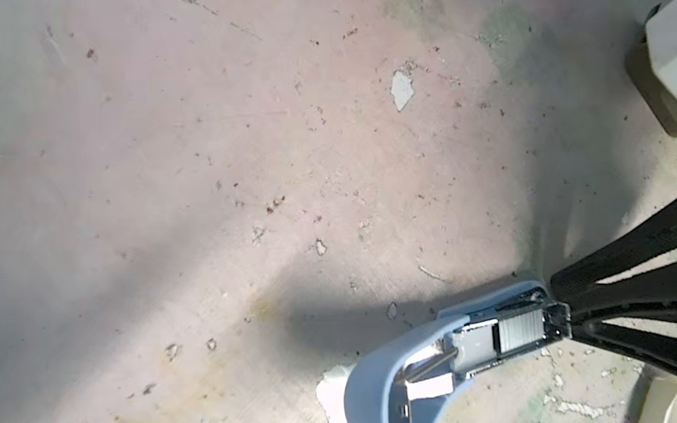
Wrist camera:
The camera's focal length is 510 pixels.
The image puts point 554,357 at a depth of 0.219m.
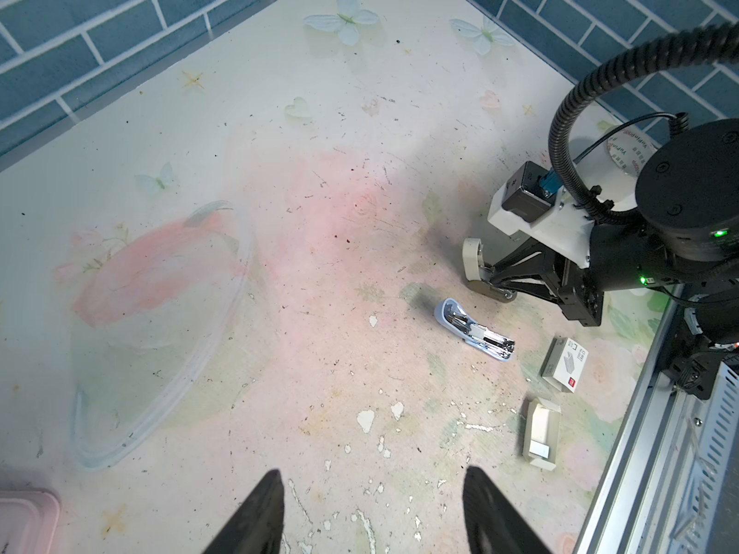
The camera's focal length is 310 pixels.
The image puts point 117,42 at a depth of 0.401m.
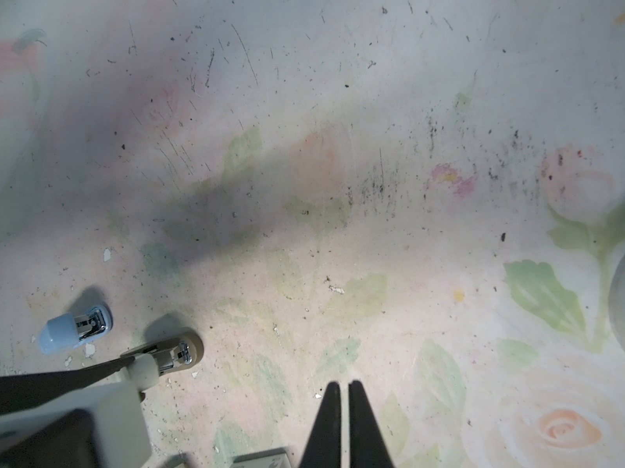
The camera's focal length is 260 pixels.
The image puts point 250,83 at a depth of 0.215m.
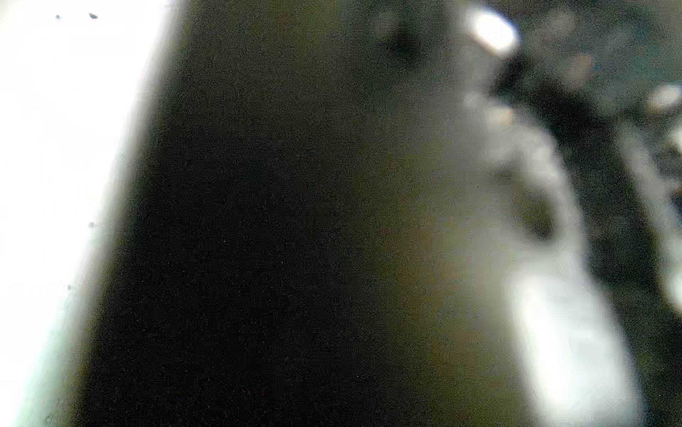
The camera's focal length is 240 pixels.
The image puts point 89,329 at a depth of 0.121m.
